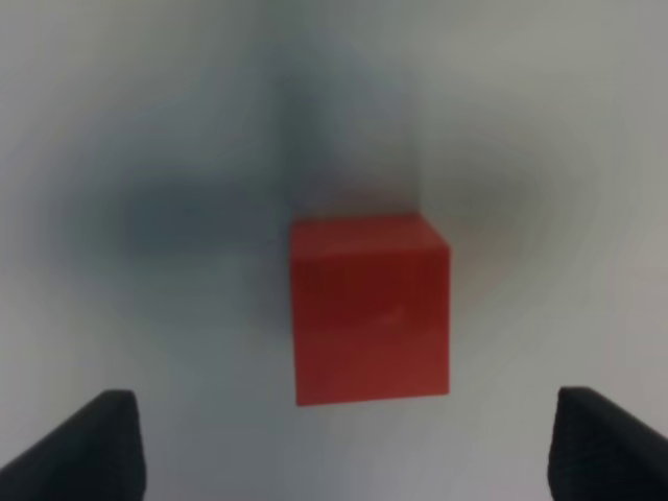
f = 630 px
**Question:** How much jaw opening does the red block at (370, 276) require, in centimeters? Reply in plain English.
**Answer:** The true width of the red block at (370, 276) is 3.8 centimeters.

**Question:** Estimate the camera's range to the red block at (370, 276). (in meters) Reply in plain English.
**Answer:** Looking through the camera, the red block at (370, 276) is about 0.152 meters away.

